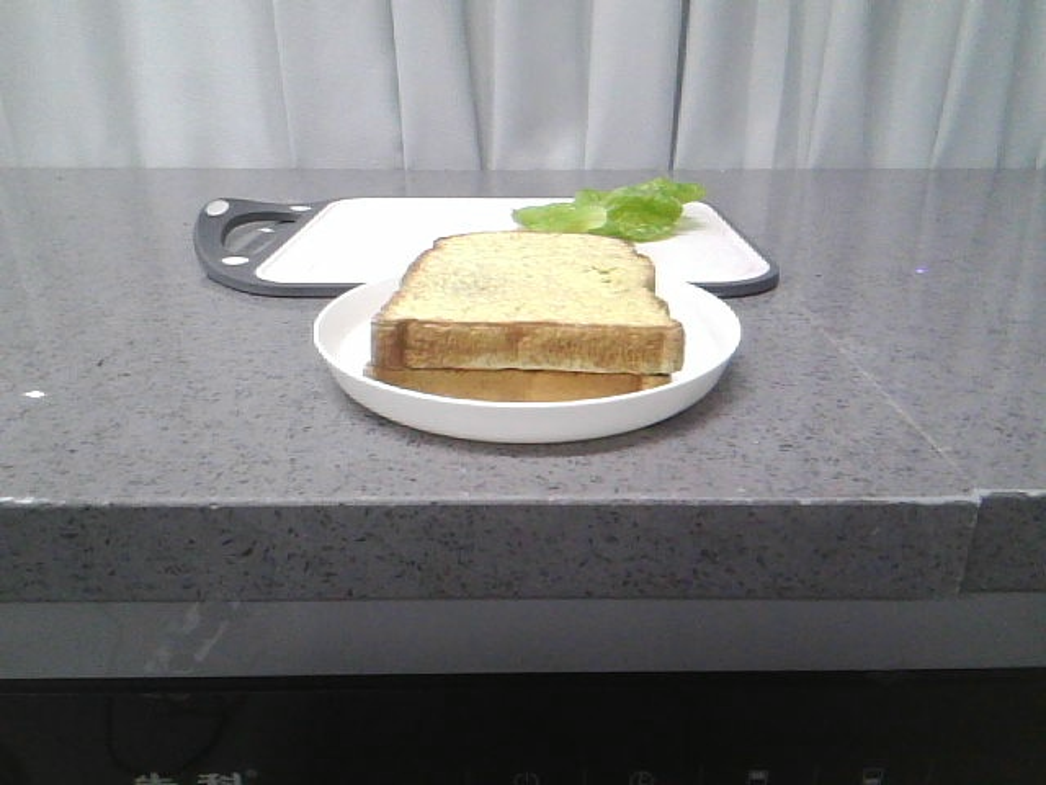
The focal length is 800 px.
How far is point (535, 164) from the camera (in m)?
0.850
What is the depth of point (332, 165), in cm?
84.5
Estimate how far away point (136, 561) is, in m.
0.267
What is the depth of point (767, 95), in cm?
83.4
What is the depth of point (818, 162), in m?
0.846
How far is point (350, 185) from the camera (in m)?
0.849
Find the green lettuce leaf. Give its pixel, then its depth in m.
(636, 211), 0.545 m
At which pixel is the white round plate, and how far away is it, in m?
(348, 324), 0.378 m
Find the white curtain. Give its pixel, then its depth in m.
(85, 84), 0.819 m
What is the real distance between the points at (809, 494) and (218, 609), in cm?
21.5
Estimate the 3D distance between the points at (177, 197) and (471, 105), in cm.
33.5
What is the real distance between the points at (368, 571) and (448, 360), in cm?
8.1
